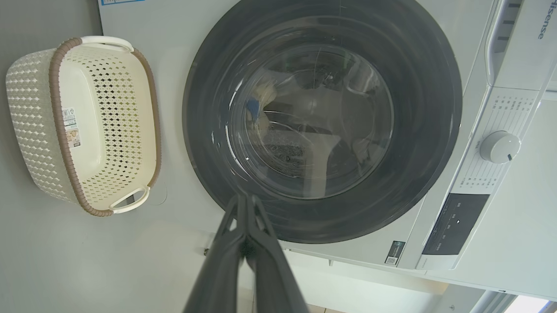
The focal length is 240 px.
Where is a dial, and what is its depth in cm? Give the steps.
Location: (499, 147)
Edge pixels: (492, 162), (507, 132)
Size in pixels = sqrt((507 - 492)**2 + (162 - 132)**2) = 34 px
Actual size ~ 5.3 cm
Depth = focal length * actual size / size in pixels = 240 * 5.3 / 34 = 37.4 cm
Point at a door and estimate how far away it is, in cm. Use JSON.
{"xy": [425, 144], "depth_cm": 39.2}
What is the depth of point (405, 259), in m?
0.50
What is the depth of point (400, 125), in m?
0.41
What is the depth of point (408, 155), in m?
0.40
